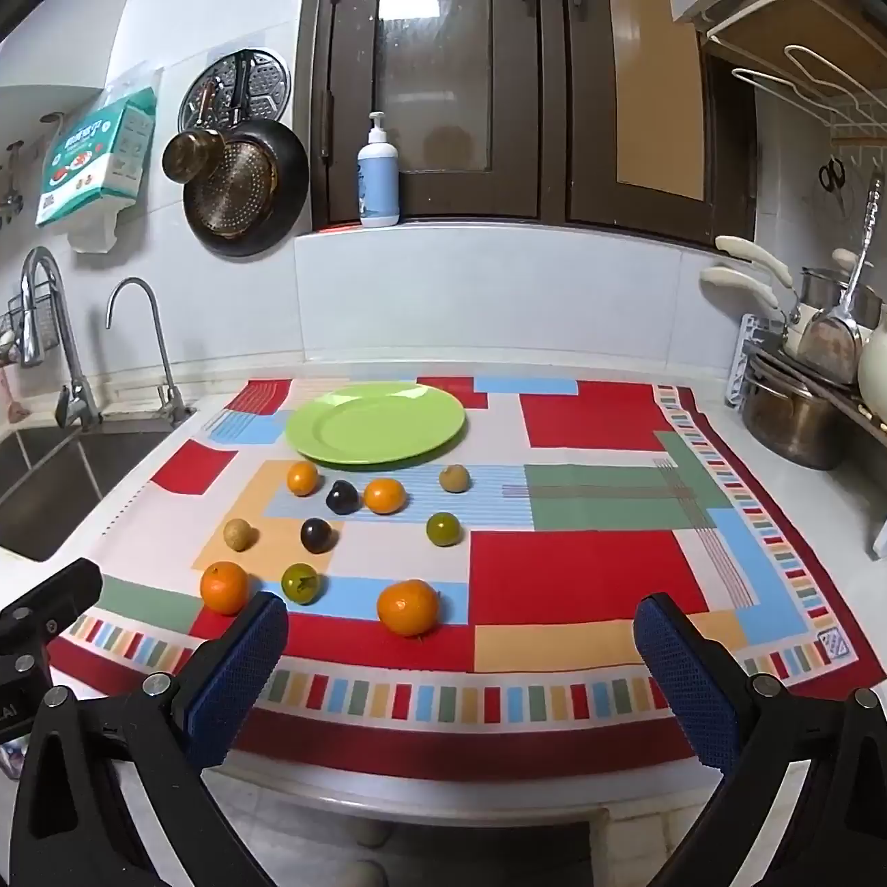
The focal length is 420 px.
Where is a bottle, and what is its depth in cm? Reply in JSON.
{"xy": [377, 161], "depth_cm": 46.7}
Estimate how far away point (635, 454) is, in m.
0.468
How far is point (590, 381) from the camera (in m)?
0.614
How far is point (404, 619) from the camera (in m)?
0.248
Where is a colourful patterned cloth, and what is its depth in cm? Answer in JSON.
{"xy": [604, 497], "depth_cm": 39.9}
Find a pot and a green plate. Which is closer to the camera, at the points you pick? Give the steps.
Pot: at (790, 420), depth ≈ 44.6 cm
Green plate: at (370, 423), depth ≈ 51.8 cm
Depths: 44.6 < 51.8
Closer to the camera: pot
